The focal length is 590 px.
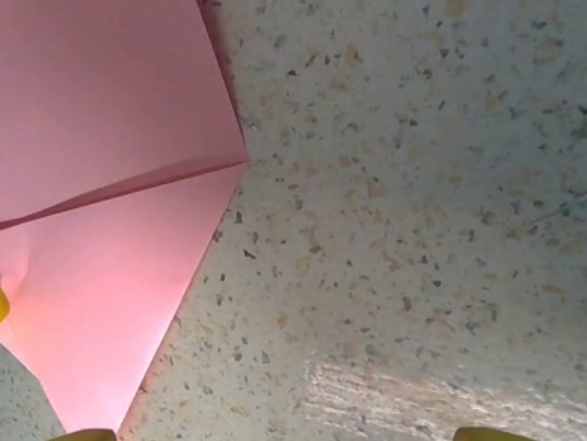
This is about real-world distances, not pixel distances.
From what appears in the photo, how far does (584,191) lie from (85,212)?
0.131 meters

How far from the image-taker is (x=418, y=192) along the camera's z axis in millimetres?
129

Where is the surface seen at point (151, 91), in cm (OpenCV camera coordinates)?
(-3.9, -3.5, 16.1)

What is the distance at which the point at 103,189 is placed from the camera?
17.0 centimetres

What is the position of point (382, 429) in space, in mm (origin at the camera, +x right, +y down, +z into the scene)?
(22, 51, 144)

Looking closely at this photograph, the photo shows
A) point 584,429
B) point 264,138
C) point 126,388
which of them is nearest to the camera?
point 584,429

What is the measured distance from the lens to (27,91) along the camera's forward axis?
16.7cm

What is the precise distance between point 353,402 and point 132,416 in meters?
0.090

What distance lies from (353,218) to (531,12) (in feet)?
0.183

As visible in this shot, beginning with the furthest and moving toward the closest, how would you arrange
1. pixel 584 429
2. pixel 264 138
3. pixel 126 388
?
pixel 126 388 > pixel 264 138 > pixel 584 429

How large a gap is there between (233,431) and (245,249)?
5.6 cm

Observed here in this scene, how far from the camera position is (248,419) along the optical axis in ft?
0.552

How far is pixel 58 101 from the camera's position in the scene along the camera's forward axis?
166mm

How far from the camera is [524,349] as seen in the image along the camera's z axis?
0.400 ft

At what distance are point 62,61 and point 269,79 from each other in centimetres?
6.2

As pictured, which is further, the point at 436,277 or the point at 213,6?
the point at 213,6

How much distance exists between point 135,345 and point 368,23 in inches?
4.75

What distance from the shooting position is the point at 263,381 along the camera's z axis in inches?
6.40

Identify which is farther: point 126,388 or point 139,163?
point 126,388

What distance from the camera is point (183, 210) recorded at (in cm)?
16.5

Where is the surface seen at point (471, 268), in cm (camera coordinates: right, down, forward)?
(3.7, 1.0, 12.5)

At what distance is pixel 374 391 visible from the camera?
0.143 meters

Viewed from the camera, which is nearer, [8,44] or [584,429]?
[584,429]
